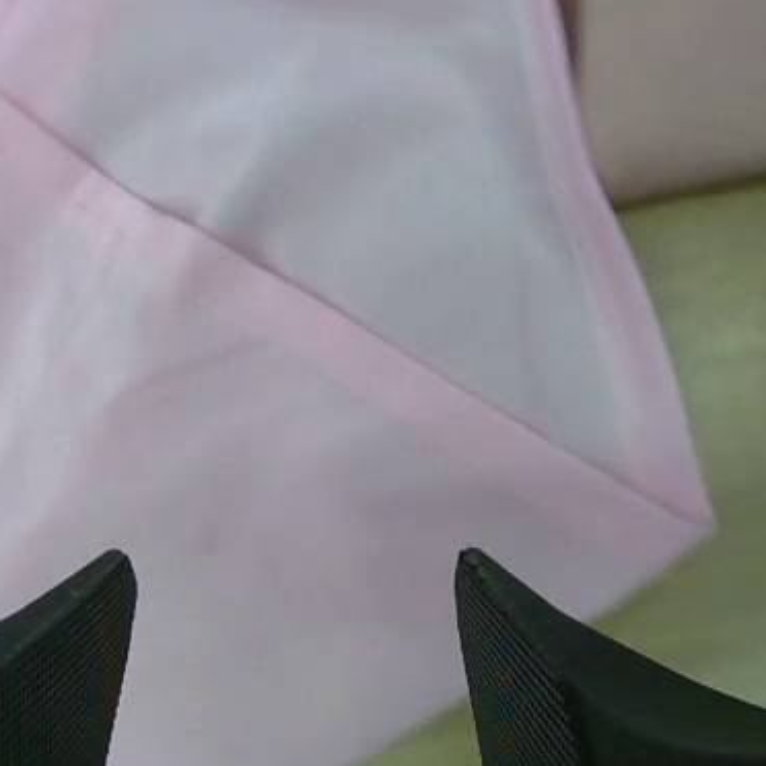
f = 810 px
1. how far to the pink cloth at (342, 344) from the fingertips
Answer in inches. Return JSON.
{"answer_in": 3.8}
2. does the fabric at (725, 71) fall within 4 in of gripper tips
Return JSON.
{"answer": false}
